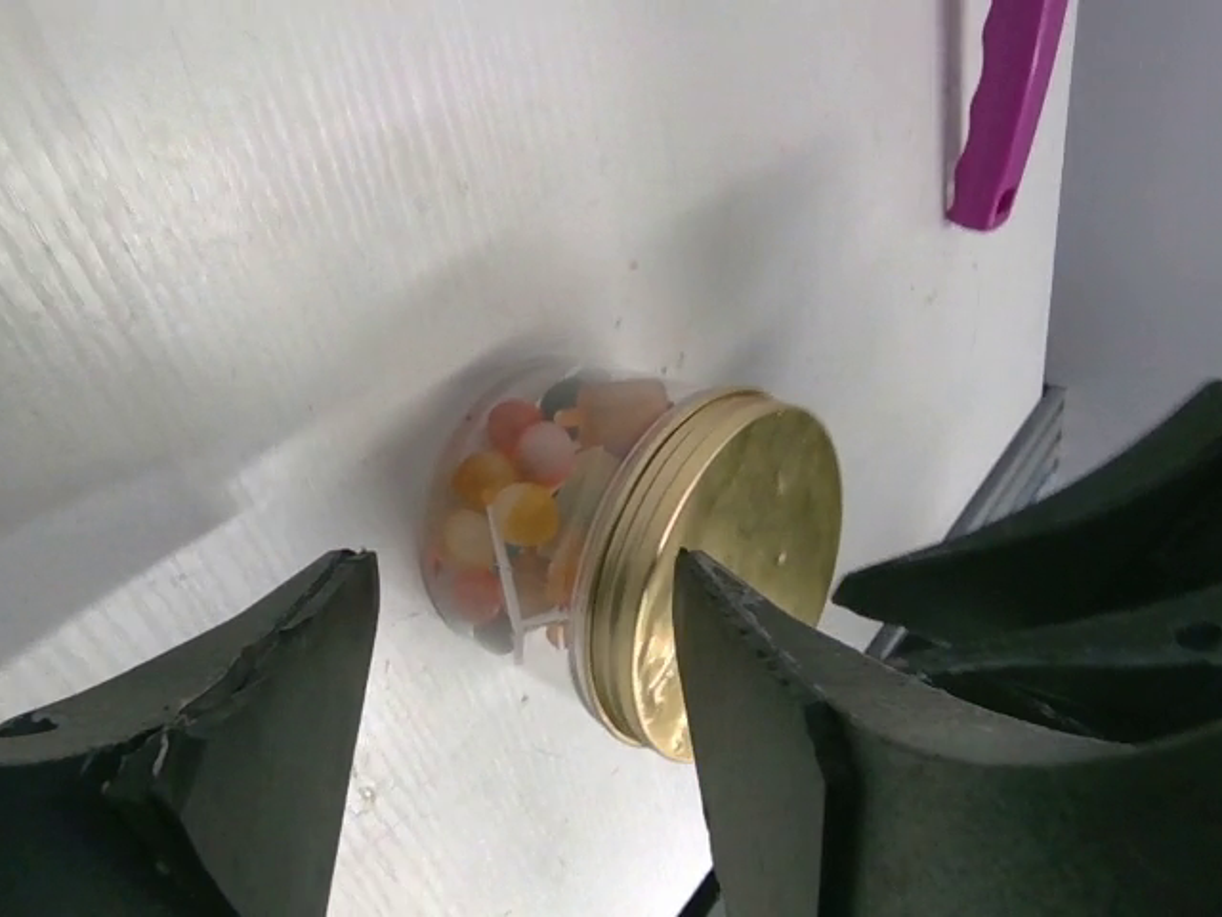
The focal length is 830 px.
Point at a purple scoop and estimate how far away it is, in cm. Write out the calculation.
Location: (982, 161)
Opposite edges: (971, 104), (1038, 119)
Span in the image = sqrt((1038 - 971)^2 + (119 - 104)^2) = 69 px
Actual span: about 2.9 cm
Depth = focal length * actual span / span in the image = 830 * 2.9 / 69 = 34.9 cm
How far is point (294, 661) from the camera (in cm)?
9.9
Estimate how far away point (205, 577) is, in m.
0.160
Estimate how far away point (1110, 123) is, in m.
0.537
